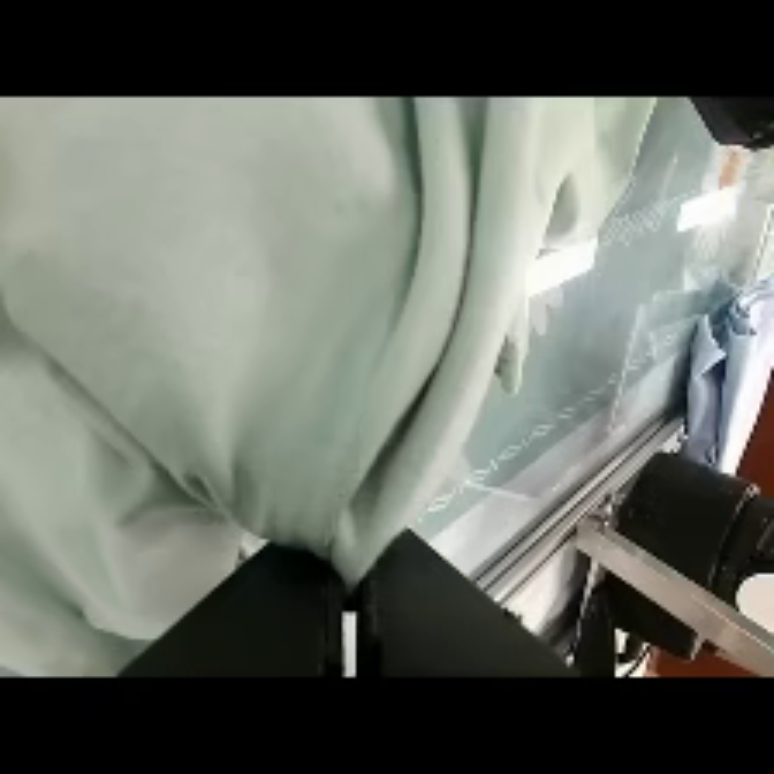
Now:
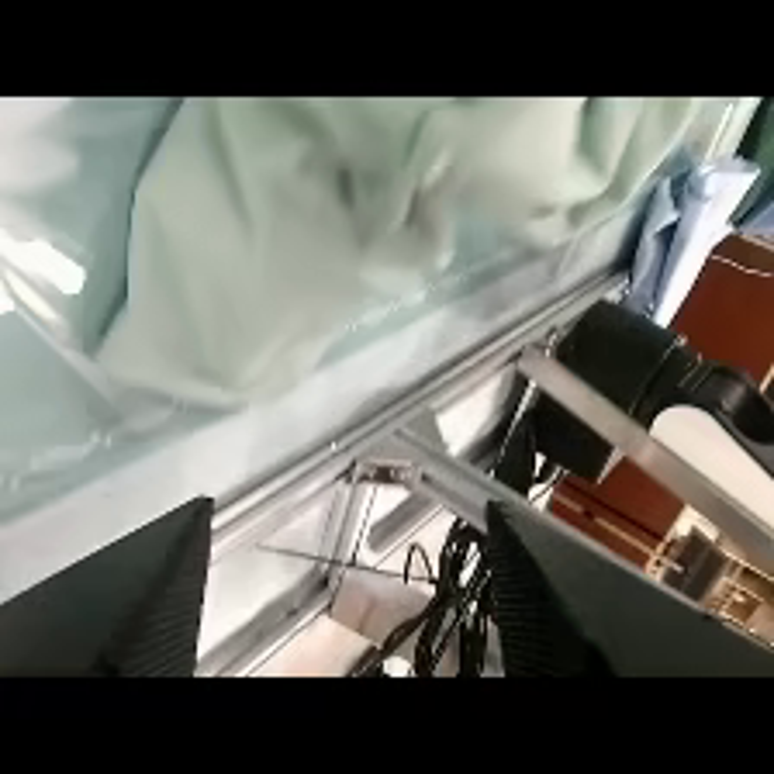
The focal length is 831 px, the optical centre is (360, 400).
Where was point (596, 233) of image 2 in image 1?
[638, 387]
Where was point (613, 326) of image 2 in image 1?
[674, 483]
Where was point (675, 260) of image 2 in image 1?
[731, 400]
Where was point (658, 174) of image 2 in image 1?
[695, 313]
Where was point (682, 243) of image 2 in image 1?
[735, 381]
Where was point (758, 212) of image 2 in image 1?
out of view
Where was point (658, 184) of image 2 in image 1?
[698, 321]
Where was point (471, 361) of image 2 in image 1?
[521, 547]
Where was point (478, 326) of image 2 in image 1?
[522, 511]
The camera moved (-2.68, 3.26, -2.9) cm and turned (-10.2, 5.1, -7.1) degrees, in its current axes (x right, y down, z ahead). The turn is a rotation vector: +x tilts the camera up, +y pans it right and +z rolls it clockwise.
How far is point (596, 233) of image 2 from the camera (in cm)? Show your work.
In image 1: (638, 387)
Lens distortion: small
With the camera's turn undone = (638, 387) rotated by (10.2, -5.1, 7.1) degrees = (570, 270)
Disparity in y = 270 - 233 = 37 px
Pixels from centre = 270 - 400 = -130 px
Depth = (focal length * move down - pixels from centre * move ahead) / disparity = (831 * 3.26 - (-130) * (-2.9)) / 37 = (2709.06 - 377) / 37 = 2332.06 / 37 = 63.0 cm
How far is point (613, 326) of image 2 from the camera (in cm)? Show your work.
In image 1: (674, 483)
Lens distortion: small
With the camera's turn undone = (674, 483) rotated by (10.2, -5.1, 7.1) degrees = (587, 367)
Disparity in y = 367 - 326 = 41 px
Pixels from centre = 367 - 400 = -33 px
Depth = (focal length * move down - pixels from centre * move ahead) / disparity = (831 * 3.26 - (-33) * (-2.9)) / 41 = (2709.06 - 95.7) / 41 = 2613.36 / 41 = 63.7 cm
